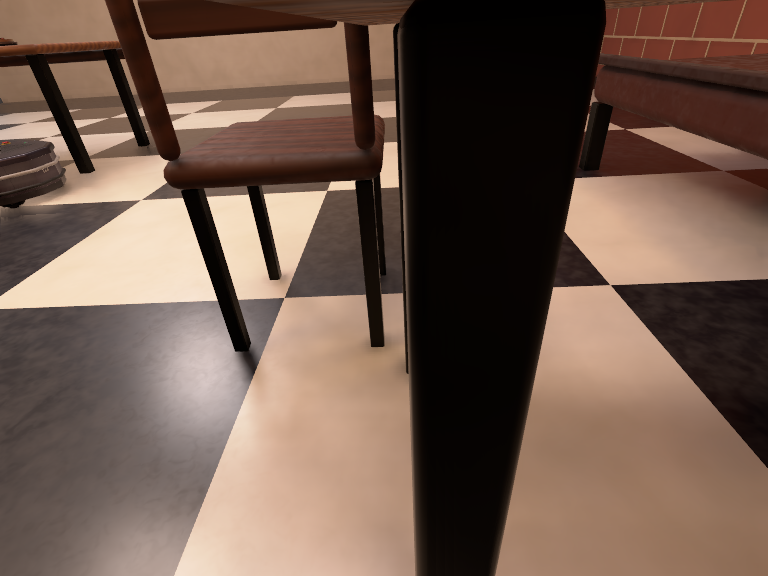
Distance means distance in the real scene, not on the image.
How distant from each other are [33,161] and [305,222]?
162.1 centimetres

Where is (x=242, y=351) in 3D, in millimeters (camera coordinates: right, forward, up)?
(-372, 1058, -167)

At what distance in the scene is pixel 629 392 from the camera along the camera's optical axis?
0.871m

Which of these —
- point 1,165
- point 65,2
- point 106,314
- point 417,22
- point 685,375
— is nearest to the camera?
point 417,22

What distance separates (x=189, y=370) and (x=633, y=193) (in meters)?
1.927

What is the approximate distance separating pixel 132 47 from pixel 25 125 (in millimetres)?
5644

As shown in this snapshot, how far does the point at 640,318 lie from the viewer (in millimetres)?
1080

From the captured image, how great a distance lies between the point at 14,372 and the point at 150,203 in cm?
127.1

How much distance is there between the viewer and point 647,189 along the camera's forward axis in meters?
1.863

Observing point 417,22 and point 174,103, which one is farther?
point 174,103

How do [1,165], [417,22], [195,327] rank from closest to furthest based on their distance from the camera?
1. [417,22]
2. [195,327]
3. [1,165]

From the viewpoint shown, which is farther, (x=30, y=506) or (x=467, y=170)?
(x=30, y=506)

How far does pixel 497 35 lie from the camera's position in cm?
11.2

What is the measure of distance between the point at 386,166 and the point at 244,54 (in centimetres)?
595.6

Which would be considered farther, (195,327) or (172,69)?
(172,69)

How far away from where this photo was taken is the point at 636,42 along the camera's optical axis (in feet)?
12.620

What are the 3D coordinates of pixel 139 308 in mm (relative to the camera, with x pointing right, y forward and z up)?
(-765, 1261, -64)

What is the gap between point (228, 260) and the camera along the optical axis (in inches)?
59.12

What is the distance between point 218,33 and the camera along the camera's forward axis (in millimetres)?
668

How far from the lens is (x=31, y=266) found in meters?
1.553

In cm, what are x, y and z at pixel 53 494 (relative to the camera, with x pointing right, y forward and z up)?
(-61.3, 74.7, -38.3)

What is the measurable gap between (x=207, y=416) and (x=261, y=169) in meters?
0.541

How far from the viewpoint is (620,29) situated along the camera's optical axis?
161.68 inches
